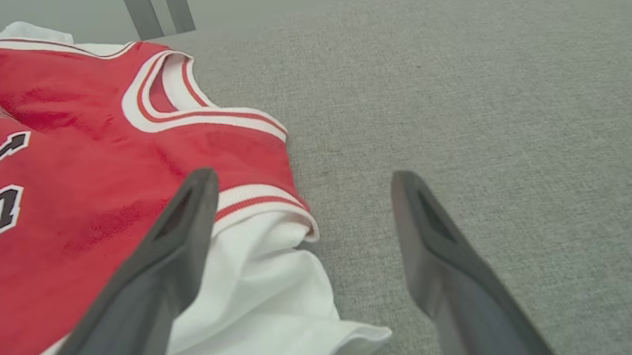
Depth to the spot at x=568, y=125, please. About 9.4 inches.
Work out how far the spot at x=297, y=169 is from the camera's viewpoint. Maybe 9.0 inches.
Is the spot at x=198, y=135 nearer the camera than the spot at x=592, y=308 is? Nope.
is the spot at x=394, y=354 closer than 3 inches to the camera Nope.
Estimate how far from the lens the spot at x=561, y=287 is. Around 6.8 inches.
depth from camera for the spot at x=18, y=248 Close to 7.3 inches.
